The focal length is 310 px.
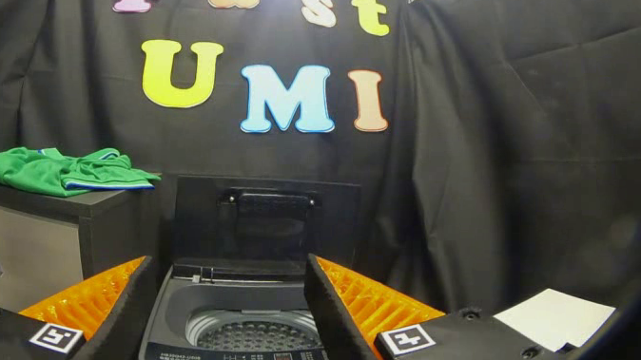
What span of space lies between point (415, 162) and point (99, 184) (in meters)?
1.071

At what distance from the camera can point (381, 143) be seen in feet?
4.276

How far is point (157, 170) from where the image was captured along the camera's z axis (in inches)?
39.10

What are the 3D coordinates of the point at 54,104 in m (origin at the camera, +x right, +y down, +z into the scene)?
(-0.943, -0.288, 0.787)

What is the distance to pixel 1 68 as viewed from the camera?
0.580 m

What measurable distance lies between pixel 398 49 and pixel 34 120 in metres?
1.586

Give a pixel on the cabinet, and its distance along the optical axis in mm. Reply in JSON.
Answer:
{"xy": [3, 249], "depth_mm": 214}

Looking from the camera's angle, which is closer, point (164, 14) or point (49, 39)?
point (49, 39)

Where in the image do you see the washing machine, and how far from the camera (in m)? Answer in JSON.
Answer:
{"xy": [241, 345], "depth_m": 0.483}

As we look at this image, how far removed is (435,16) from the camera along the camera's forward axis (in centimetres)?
118.9

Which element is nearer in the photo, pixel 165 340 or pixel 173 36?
pixel 165 340

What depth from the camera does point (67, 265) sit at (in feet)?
0.801

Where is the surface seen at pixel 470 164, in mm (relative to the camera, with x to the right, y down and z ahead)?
(546, -42, 1032)

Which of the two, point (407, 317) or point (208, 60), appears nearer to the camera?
point (407, 317)

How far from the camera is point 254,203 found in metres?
0.552

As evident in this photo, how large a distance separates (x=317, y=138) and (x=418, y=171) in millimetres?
419

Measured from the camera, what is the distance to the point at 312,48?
117.1 cm

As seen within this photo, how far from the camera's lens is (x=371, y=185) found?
1.306 meters

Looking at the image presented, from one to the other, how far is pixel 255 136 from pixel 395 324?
3.563 feet

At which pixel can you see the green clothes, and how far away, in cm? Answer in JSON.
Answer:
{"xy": [40, 168], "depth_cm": 24.3}
